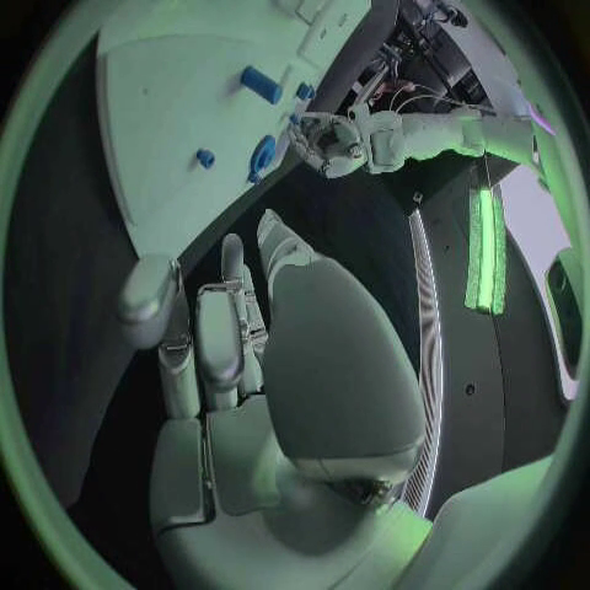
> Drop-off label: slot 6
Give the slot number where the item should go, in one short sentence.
The item should go in slot 6.
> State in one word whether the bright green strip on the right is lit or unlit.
Lit
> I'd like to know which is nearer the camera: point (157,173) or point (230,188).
point (157,173)
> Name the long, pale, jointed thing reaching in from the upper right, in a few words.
A robot arm and hand
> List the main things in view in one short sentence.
There is a large robot hand up close, another robot arm and hand, a pale table with several blue pieces on it, and a glowing green strip.
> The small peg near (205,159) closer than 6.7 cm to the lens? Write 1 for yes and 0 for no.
0
